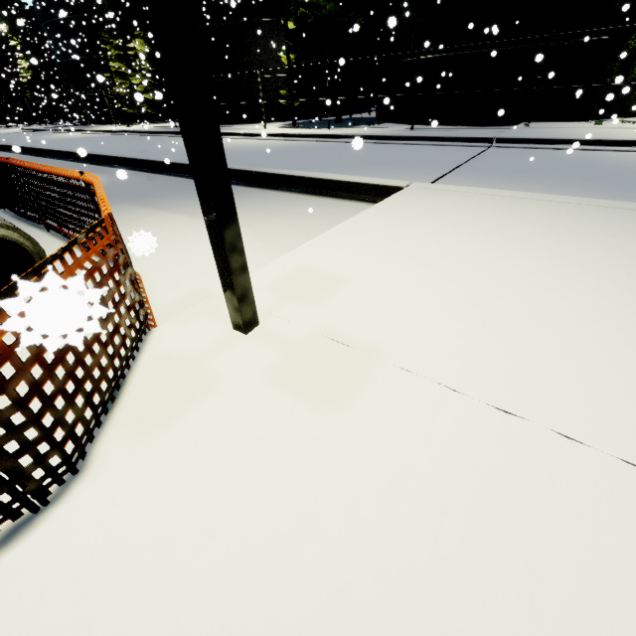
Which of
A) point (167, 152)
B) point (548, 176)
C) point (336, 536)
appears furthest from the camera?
point (167, 152)

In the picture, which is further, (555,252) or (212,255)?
(212,255)

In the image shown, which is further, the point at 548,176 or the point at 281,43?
the point at 281,43

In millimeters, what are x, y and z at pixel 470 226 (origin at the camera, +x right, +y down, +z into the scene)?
(2213, -1334, 4613)

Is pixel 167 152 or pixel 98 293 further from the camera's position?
pixel 167 152

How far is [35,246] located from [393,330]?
176 inches

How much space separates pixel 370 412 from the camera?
6.76 ft

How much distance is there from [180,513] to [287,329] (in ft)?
5.20

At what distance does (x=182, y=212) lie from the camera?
7414 millimetres

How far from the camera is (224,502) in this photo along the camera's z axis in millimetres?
1663

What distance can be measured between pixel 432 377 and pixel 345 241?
2619 mm

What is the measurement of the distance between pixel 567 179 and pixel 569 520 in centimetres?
860

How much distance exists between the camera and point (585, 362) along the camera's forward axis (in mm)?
2326

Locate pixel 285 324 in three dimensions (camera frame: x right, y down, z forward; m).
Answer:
(-0.30, 0.06, 2.92)

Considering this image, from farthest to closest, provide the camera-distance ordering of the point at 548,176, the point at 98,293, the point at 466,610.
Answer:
1. the point at 548,176
2. the point at 466,610
3. the point at 98,293

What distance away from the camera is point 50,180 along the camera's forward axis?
14.7 feet

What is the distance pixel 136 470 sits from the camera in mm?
1835

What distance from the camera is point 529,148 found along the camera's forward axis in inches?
426

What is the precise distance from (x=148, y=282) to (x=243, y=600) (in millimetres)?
3691

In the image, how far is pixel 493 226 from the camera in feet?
15.0

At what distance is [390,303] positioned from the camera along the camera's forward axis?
309 cm

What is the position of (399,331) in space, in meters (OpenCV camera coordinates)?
(0.71, 0.12, 2.74)

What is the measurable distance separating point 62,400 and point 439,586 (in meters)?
2.62
